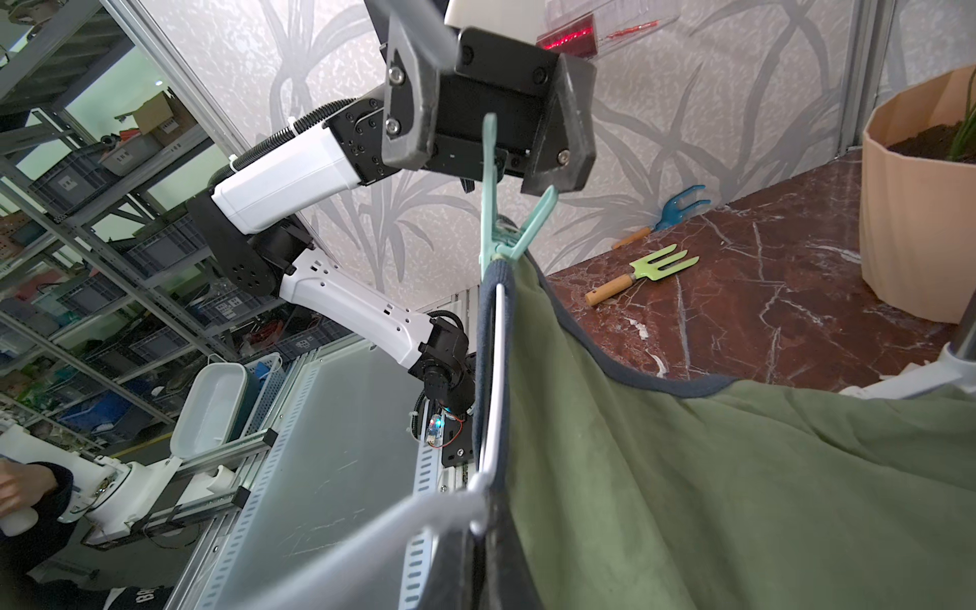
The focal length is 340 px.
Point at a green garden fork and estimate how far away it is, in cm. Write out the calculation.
Pixel: (648, 268)
Opposite edges: (586, 295), (686, 253)
Apparent size = sqrt((686 - 586)**2 + (295 - 253)**2) = 108 px
Physical size ~ 18.7 cm
Depth = focal length * physical size / apparent size = 340 * 18.7 / 108 = 58.9 cm
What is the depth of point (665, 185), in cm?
68.8
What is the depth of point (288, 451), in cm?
69.6
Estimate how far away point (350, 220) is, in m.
0.729
